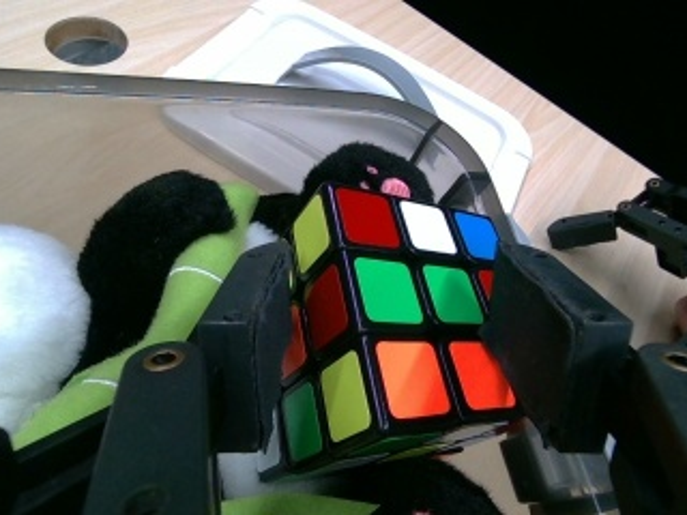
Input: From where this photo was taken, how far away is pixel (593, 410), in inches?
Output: 2.8in
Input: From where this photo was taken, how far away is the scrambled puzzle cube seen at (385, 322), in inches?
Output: 3.5in
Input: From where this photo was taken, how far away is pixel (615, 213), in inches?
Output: 11.5in
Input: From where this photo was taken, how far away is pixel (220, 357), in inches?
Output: 2.8in
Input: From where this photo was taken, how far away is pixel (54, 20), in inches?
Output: 12.5in
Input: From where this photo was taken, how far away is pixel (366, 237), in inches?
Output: 3.9in
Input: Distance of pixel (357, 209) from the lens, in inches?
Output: 4.1in
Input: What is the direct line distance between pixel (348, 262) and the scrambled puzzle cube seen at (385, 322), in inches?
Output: 0.6in
